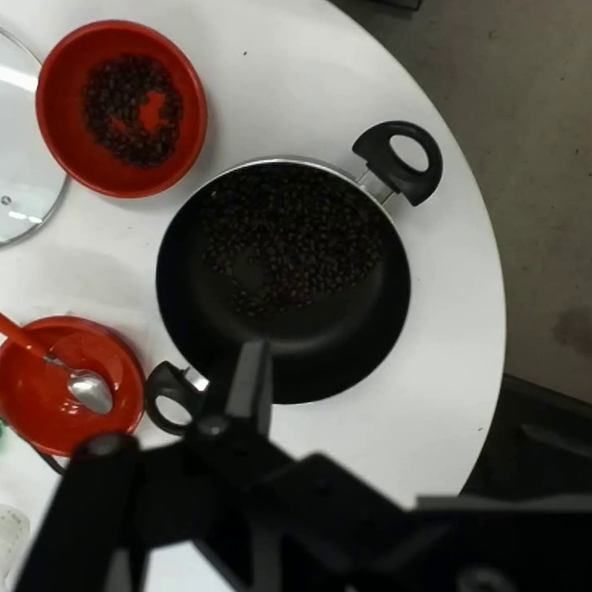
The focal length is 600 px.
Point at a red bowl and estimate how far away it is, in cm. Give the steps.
Location: (106, 39)
Edge pixels: (36, 109), (206, 109)
Span in the image = 206 - 36 = 170 px
Real span ≈ 16.0 cm
Distance = focal length · real span / span in the image = 600 · 16.0 / 170 = 56.5 cm
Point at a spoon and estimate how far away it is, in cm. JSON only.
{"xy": [87, 387], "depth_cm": 67.9}
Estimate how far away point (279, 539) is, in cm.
9.4
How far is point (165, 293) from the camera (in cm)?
57.4
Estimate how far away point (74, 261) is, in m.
0.667
